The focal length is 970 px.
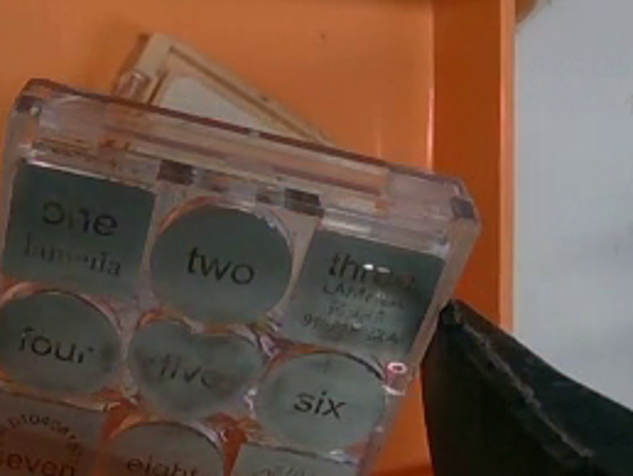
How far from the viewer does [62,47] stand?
0.669ft

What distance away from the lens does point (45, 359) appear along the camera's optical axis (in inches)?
5.52

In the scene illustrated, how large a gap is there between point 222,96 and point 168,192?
86 millimetres

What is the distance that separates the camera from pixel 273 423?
146 mm

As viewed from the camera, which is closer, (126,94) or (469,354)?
(469,354)

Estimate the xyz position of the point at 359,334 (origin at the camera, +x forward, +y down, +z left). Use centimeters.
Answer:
(14.0, 1.4, -0.6)

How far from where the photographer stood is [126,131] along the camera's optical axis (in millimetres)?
130

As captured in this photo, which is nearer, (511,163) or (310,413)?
(310,413)

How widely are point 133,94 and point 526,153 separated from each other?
31.9cm

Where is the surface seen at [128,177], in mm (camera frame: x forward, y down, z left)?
(128, -8, 25)

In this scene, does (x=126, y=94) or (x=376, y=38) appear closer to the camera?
(x=126, y=94)

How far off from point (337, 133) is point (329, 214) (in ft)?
0.35

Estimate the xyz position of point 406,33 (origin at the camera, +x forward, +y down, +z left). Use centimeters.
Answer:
(24.5, -5.2, -2.2)

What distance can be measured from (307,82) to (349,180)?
0.10 meters

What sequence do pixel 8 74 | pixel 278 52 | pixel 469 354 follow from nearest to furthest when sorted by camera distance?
pixel 469 354
pixel 8 74
pixel 278 52

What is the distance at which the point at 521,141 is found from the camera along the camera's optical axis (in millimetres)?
487

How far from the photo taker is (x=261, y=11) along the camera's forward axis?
0.23 m

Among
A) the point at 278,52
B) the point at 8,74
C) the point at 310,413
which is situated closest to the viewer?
the point at 310,413

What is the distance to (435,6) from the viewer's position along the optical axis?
0.808 ft

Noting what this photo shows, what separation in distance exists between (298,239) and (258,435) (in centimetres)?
3.3

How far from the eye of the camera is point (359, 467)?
150 mm

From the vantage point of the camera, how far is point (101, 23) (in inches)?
8.17

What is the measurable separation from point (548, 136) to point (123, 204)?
39.4cm
